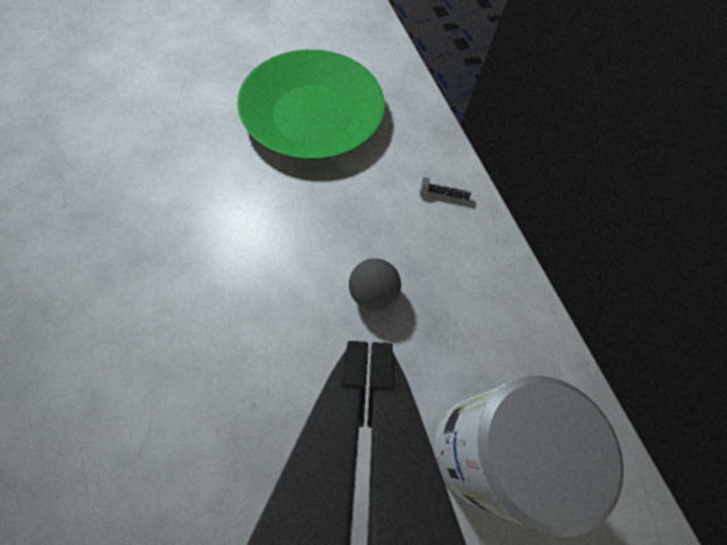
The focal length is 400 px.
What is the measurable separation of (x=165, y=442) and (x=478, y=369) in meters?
0.243

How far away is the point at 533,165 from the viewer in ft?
2.867

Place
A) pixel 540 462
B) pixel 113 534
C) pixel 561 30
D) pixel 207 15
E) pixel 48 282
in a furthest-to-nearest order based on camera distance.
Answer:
pixel 561 30 → pixel 207 15 → pixel 48 282 → pixel 113 534 → pixel 540 462

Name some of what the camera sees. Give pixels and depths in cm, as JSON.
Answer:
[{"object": "plate", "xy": [310, 103], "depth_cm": 42.3}, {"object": "ball", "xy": [375, 284], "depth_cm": 30.3}, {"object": "can", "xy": [533, 455], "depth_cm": 19.7}, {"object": "bolt", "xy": [443, 190], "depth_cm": 37.9}]

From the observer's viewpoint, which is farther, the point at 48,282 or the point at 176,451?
the point at 48,282

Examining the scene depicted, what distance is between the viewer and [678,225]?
0.601 metres

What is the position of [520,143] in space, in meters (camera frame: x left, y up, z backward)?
(-0.351, 0.287, -0.893)

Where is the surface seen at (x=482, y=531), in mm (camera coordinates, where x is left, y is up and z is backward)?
(-82, -180, -277)

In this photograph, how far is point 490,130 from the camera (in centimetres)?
98.8

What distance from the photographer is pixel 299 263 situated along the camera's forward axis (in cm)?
35.2

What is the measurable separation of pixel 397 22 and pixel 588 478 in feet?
1.663

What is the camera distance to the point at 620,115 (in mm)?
640

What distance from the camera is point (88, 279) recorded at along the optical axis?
1.100 feet

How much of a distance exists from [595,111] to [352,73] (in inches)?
19.09

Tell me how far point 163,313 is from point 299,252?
0.400 feet

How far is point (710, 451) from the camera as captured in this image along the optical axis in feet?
2.168

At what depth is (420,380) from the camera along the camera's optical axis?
1.039ft

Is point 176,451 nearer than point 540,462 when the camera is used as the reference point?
No
